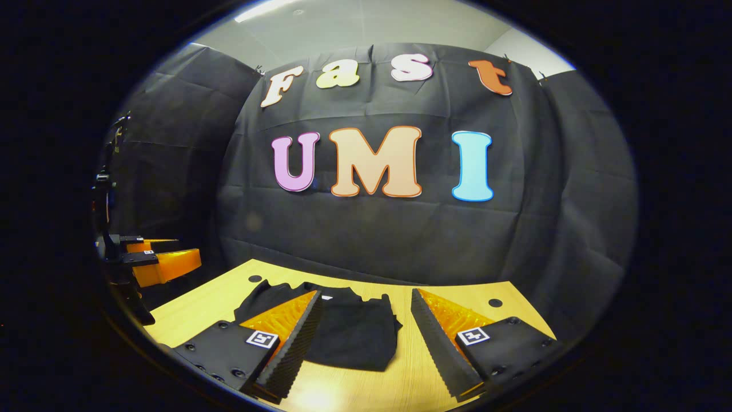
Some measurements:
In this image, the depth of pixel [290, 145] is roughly 29.8 in.
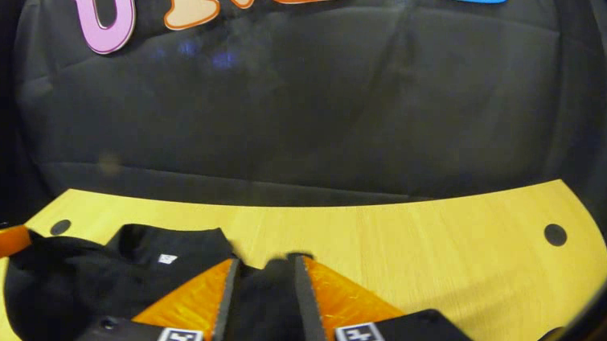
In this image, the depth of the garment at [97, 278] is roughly 8.1 in.
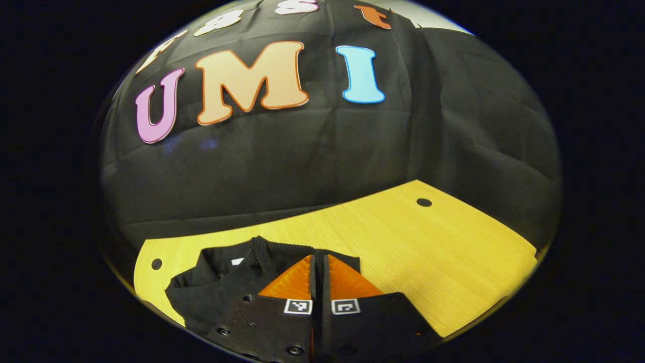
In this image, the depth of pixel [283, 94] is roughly 15.7 in.
